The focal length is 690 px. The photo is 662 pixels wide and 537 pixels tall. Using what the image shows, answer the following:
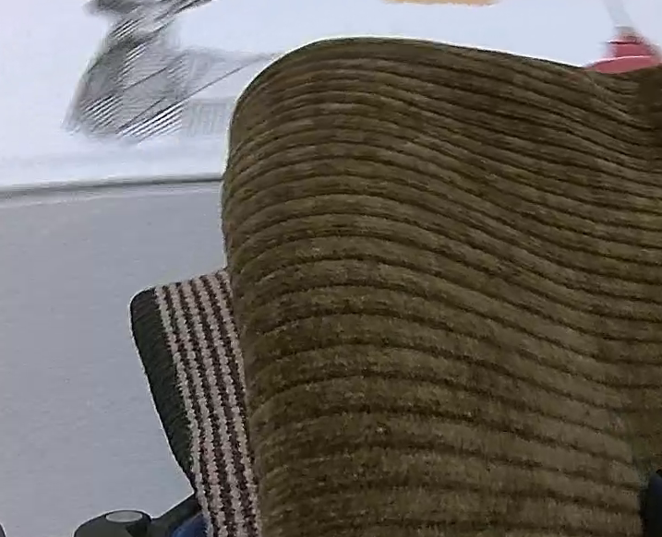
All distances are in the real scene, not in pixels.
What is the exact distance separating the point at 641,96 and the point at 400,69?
7.9 centimetres

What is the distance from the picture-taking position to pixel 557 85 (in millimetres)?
186

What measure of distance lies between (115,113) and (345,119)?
0.167m

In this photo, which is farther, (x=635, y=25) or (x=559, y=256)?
(x=635, y=25)

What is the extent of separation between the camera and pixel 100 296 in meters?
0.236

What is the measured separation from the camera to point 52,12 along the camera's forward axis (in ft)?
1.142

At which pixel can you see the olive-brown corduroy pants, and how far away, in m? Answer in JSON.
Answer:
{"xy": [570, 289], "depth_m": 0.155}

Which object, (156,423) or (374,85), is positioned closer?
(374,85)

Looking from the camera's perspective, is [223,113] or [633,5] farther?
[633,5]

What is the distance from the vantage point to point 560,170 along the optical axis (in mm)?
172

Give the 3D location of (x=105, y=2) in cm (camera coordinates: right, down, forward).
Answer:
(-12.9, -14.6, 34.8)

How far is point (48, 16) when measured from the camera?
34.5 centimetres

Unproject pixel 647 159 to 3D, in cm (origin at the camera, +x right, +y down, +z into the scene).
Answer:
(9.0, -3.3, 18.2)

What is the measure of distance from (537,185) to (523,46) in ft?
0.563

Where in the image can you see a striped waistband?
(210,399)

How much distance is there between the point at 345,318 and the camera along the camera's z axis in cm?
12.7

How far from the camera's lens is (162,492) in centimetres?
19.3

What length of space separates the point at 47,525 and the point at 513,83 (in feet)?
0.617

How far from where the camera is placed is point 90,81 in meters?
0.307
